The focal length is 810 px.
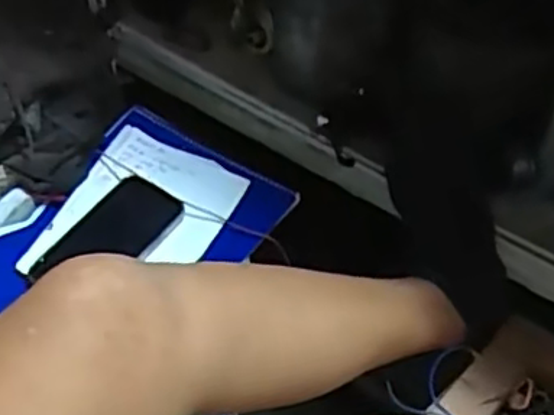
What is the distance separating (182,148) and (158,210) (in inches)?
3.61

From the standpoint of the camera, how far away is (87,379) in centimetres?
41.3

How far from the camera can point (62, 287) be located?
0.43 m

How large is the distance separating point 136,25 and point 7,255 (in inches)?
12.54

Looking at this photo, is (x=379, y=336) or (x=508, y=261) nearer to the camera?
(x=379, y=336)

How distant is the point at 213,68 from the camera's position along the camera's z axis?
0.90 metres

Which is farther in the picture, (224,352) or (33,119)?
(33,119)

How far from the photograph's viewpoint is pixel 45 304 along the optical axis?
42.7 centimetres

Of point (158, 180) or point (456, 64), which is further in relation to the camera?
point (158, 180)

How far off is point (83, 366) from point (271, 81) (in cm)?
51.4

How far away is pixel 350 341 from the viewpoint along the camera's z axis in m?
0.59

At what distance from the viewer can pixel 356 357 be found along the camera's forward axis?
61.0cm

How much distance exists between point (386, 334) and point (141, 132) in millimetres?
390

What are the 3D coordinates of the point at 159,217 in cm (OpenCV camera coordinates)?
(-12.2, 1.0, 83.0)

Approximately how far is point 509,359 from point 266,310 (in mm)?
297

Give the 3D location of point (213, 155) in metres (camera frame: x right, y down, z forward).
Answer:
(-0.070, -0.057, 0.886)

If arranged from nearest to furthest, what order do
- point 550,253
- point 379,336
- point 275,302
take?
point 275,302
point 379,336
point 550,253

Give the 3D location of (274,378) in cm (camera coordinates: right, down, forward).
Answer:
(-0.2, 11.4, 53.7)

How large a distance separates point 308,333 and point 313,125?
0.34 metres

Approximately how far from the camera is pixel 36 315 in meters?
0.42

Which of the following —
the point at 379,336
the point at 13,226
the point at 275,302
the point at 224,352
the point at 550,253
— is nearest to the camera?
the point at 224,352

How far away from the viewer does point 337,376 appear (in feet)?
1.98

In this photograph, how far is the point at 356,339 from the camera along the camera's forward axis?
0.60 m
